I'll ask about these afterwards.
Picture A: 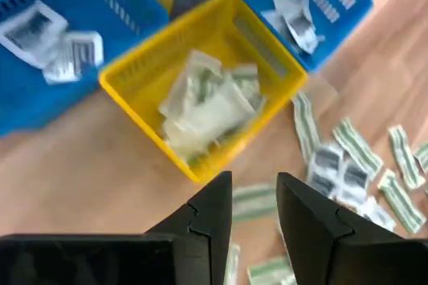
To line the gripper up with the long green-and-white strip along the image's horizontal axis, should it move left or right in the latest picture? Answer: Right
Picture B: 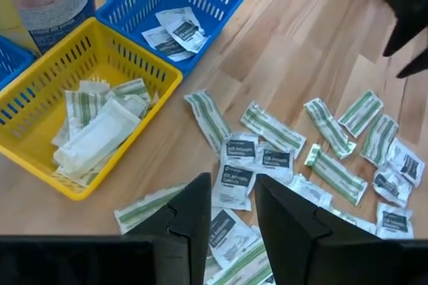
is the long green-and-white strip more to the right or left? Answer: Right
